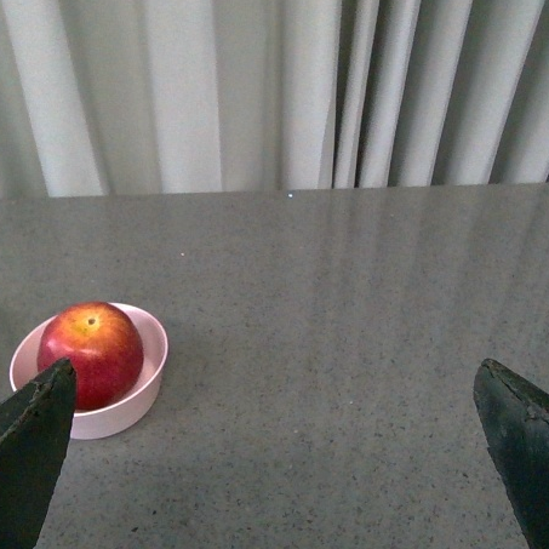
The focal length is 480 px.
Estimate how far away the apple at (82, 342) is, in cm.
36.7
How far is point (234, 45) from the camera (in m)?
0.624
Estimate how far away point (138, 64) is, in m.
0.647
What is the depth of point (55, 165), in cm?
70.9
